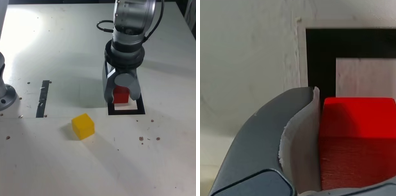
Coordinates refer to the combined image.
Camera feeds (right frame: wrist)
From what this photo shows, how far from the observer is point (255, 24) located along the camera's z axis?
155mm

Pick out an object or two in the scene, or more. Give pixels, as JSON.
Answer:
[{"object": "red cube", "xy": [360, 139]}]

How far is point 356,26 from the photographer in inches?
5.65

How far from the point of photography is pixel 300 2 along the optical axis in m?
0.144

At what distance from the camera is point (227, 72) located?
0.172m

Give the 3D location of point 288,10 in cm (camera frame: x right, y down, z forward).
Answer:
(-0.5, -5.0, 14.7)

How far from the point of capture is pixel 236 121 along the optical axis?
188 mm

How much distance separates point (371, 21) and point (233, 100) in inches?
4.17

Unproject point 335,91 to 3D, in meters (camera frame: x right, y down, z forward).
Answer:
(0.025, -0.004, 0.163)

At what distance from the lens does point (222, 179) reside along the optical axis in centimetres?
7.4

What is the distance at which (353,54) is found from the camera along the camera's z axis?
0.150 meters

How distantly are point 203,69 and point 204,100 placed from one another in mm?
23

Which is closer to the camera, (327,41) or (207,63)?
(327,41)

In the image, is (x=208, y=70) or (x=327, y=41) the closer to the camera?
(x=327, y=41)

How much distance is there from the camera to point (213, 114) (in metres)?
0.189

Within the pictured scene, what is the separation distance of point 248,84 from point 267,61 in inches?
0.86

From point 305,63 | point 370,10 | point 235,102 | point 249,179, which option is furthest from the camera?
point 235,102

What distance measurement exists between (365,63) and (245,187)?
109 mm
